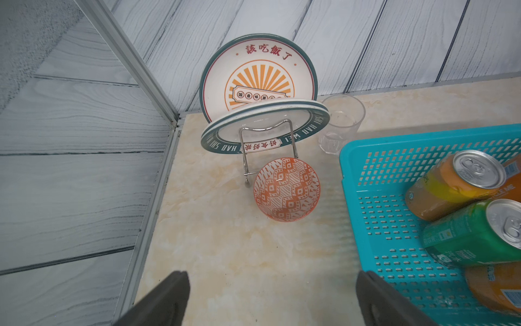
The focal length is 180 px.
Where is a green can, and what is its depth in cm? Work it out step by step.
Position in the image: (475, 237)
Opposite edges: (469, 205), (475, 265)
Size in the image = sqrt((475 - 469)**2 + (265 - 205)**2) = 60 px
Actual size ~ 7.4 cm
Depth = focal length * actual size / size in the image = 180 * 7.4 / 60 = 22.2 cm
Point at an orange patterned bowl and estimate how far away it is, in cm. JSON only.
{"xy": [286, 187], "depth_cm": 36.3}
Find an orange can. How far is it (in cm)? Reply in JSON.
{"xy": [467, 175], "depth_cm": 23.1}
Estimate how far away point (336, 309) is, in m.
0.274
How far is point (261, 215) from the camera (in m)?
0.353
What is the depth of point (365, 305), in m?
0.082
